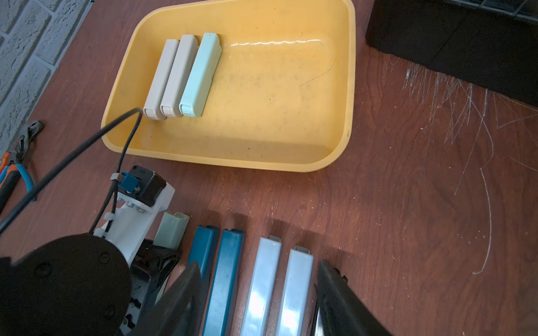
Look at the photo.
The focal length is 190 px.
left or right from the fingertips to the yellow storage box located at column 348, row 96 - right
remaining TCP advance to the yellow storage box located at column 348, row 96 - 6.2 in
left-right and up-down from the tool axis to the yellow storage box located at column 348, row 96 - right by 3.7 in; up by 2.3 in
